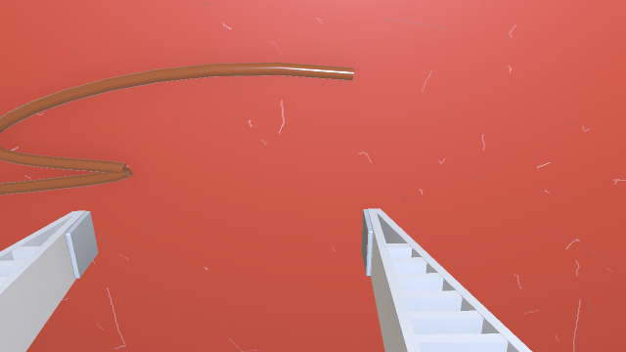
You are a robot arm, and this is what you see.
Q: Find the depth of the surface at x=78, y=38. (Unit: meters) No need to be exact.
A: 0.26
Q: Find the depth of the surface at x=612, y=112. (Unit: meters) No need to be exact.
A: 0.27
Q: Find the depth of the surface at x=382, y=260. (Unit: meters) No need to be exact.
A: 0.13
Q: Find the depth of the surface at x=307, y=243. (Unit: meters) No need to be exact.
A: 0.30
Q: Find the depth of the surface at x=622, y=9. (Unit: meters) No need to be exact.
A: 0.25
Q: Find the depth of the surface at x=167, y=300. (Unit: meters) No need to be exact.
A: 0.32
